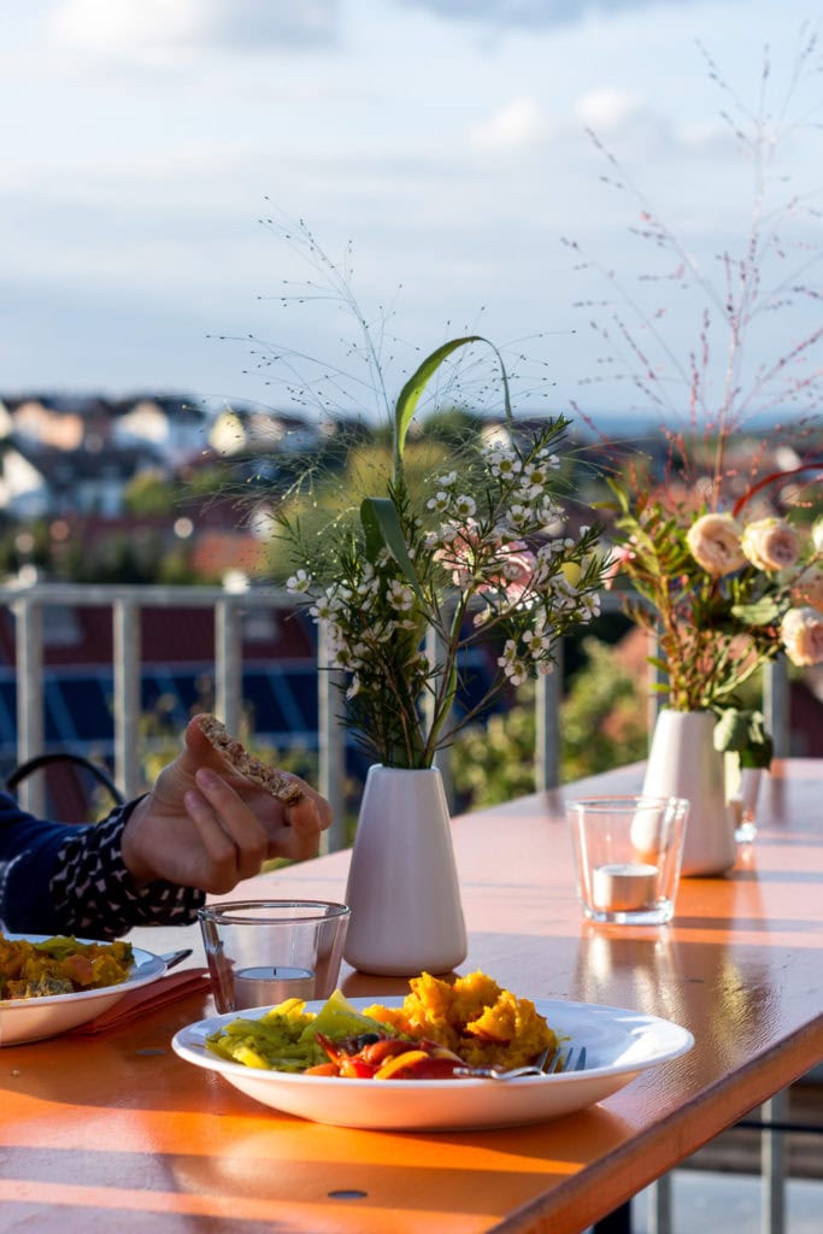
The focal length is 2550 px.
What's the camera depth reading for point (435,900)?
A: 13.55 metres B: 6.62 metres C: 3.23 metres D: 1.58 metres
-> D
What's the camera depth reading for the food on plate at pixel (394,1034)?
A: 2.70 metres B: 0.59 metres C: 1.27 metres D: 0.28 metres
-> C
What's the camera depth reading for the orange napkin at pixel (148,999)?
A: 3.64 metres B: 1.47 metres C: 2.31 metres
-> B
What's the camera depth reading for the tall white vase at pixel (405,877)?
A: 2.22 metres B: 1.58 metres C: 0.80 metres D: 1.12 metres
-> B
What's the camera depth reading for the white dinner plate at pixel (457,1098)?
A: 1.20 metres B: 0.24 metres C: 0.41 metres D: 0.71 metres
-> A
